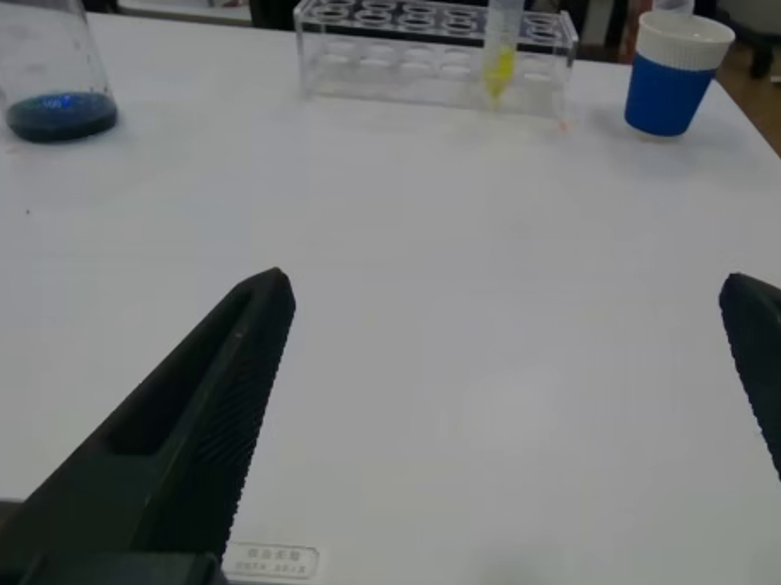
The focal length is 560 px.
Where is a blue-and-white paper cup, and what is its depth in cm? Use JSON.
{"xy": [684, 41], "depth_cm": 42.9}
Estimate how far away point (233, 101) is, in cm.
48.4
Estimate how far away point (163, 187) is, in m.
0.38
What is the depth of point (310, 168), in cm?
41.5
